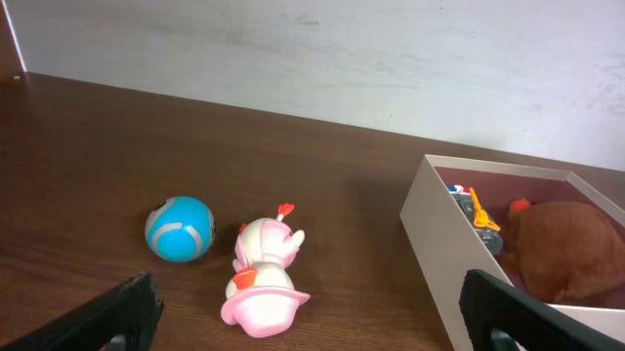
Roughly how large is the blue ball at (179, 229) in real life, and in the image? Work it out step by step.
Physical size ≈ 5.5 cm
Edge pixels: (179, 197), (179, 261)
Size in pixels = 261 - 197 = 64 px
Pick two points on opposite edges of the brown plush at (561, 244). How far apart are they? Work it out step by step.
Physical size ≈ 9.8 cm
Edge pixels: (561, 202), (561, 299)
Size in pixels = 299 - 202 = 97 px
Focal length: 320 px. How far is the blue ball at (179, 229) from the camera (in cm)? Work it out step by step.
Depth = focal length × physical size / size in pixels = 320 × 5.5 / 64 = 27.5 cm
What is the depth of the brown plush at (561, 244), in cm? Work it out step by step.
Depth = focal length × physical size / size in pixels = 320 × 9.8 / 97 = 32.3 cm
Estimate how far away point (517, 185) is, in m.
0.383
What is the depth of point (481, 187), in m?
0.385
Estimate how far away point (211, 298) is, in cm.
27.1
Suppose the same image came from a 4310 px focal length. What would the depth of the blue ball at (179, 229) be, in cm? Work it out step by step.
Depth = focal length × physical size / size in pixels = 4310 × 5.5 / 64 = 370.4 cm
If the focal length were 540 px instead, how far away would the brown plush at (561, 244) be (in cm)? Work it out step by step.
Depth = focal length × physical size / size in pixels = 540 × 9.8 / 97 = 54.6 cm
